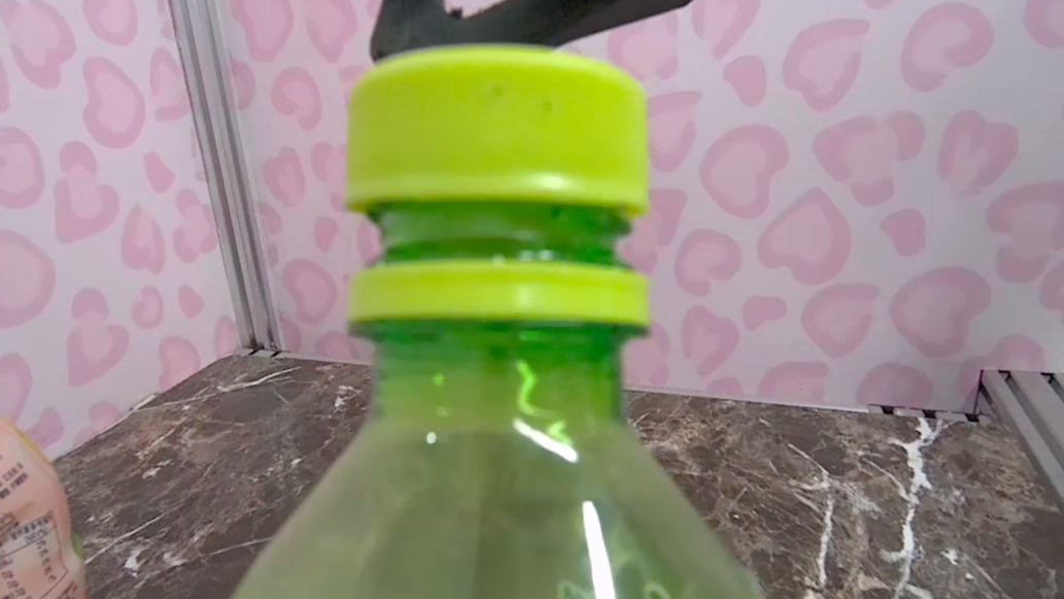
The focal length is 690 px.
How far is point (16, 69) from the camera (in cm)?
55.5
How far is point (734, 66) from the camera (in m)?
0.572
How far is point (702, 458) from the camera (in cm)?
49.3
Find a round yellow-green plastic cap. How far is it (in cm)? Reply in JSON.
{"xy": [515, 125], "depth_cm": 6.0}
